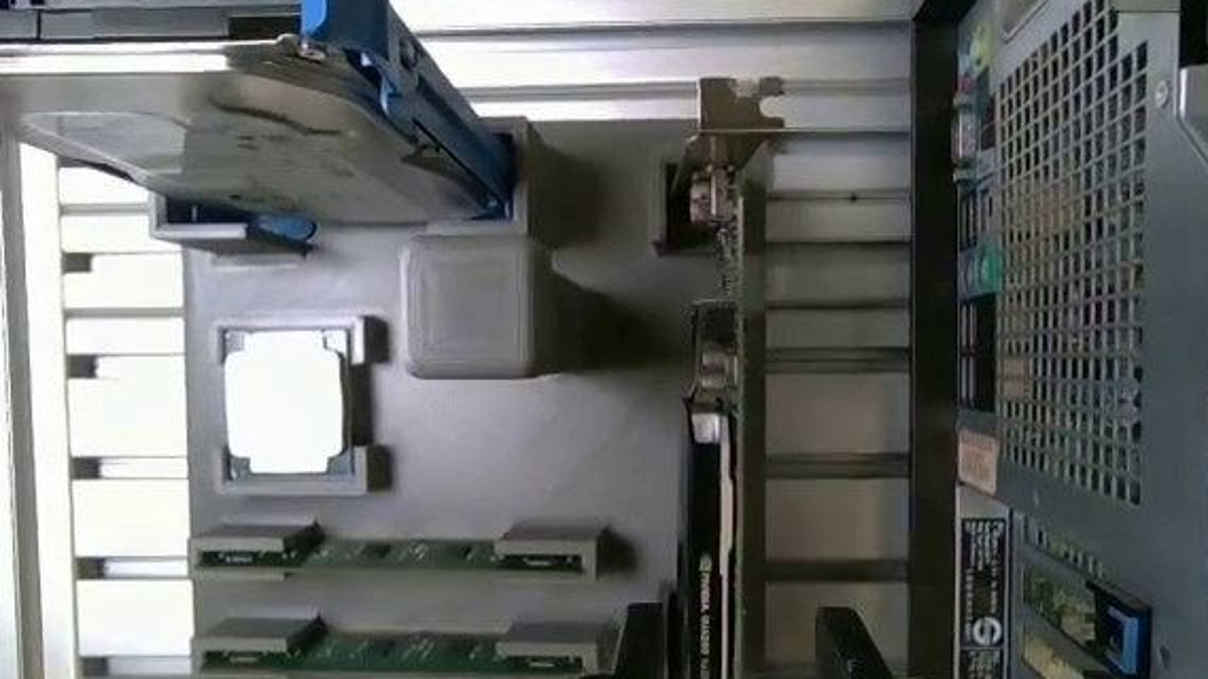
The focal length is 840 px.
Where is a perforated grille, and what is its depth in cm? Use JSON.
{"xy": [1073, 107], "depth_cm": 19.6}
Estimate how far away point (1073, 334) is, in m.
0.198
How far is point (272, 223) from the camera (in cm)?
29.6
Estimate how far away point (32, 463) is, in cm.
32.5
